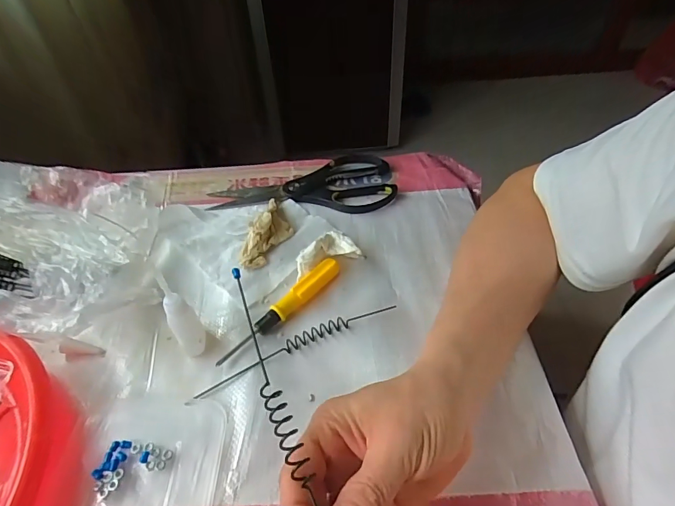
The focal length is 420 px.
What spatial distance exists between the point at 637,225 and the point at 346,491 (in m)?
0.234

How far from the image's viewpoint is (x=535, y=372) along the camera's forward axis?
33.5 cm

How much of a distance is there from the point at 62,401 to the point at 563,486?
383 mm

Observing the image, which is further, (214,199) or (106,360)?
(214,199)

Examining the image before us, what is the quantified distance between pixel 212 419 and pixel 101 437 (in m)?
0.083

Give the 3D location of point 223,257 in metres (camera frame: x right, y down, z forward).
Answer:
(-0.120, 0.005, 0.437)

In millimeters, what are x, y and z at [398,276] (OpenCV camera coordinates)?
(59, 23, 412)

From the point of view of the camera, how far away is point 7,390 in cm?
33.9

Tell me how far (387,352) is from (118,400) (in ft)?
0.725

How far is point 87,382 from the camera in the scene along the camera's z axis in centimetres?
35.4

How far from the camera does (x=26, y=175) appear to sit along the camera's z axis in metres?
0.485

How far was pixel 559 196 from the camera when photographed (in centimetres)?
33.5

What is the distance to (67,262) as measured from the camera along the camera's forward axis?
1.210ft

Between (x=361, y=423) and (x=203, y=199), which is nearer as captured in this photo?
(x=361, y=423)

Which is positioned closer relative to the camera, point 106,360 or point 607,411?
point 607,411

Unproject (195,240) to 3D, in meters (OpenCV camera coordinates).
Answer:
(-0.153, -0.013, 0.447)

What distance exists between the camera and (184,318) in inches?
13.21

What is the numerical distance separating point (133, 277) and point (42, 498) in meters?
0.200

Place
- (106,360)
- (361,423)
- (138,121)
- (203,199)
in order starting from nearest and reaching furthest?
1. (361,423)
2. (106,360)
3. (203,199)
4. (138,121)

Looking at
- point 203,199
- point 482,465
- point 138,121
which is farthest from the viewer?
point 138,121

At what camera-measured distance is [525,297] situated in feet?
1.096

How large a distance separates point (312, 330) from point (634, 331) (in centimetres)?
23.7

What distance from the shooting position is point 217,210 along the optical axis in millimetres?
488
